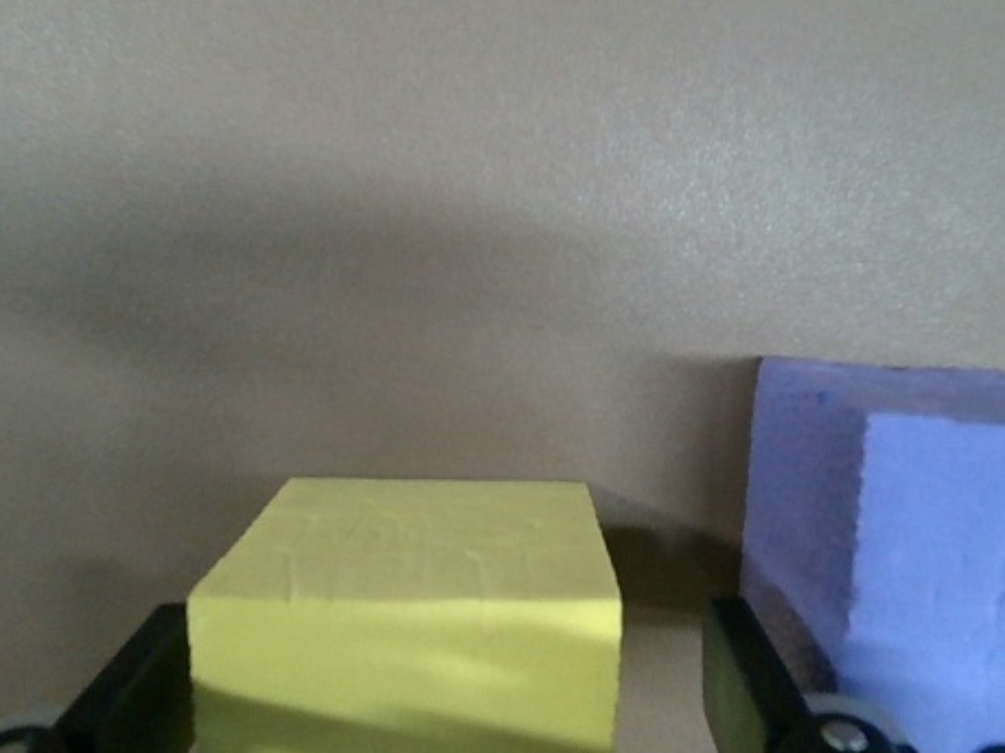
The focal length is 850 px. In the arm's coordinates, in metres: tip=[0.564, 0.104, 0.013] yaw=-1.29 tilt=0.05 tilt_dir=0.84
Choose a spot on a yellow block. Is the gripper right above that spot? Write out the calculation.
Yellow block: pixel (406, 640)
Going straight down, the gripper lands at: (455, 614)
Offset right in the image ≈ -0.004 m
Offset up in the image ≈ 0.016 m (measured parallel to the ground, though from here the point appears below the landing spot)
Image right, in the arm's axes = (cos(yaw), sin(yaw)) = (cos(-1.29), sin(-1.29)) = (0.277, -0.961)
Image up, in the arm's axes = (-sin(yaw), cos(yaw)) = (0.961, 0.277)
Move = offset right × image right + offset up × image up = -0.004 × (0.277, -0.961) + 0.016 × (0.961, 0.277) = (0.014, 0.008) m
Goal = tip + move = (0.564, 0.104) + (0.014, 0.008) = (0.578, 0.112) m
Length of the move = √(0.014² + 0.008²) = 0.016 m
Lined up (within 0.02 m)? 0.016 < 0.02, so yes
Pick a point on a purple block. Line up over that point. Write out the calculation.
Purple block: pixel (975, 543)
Going straight down, the gripper lands at: (455, 614)
Offset right in the image ≈ 0.078 m
Offset up in the image ≈ 0.028 m
Image right, in the arm's axes = (cos(yaw), sin(yaw)) = (cos(-1.29), sin(-1.29)) = (0.277, -0.961)
Image up, in the arm's axes = (-sin(yaw), cos(yaw)) = (0.961, 0.277)
Move = offset right × image right + offset up × image up = 0.078 × (0.277, -0.961) + 0.028 × (0.961, 0.277) = (0.049, -0.067) m
Goal = tip + move = (0.564, 0.104) + (0.049, -0.067) = (0.613, 0.037) m
Length of the move = √(0.049² + (-0.067)²) = 0.083 m
Lined up to begin with (within 0.02 m)? 0.083 ≥ 0.02, so no
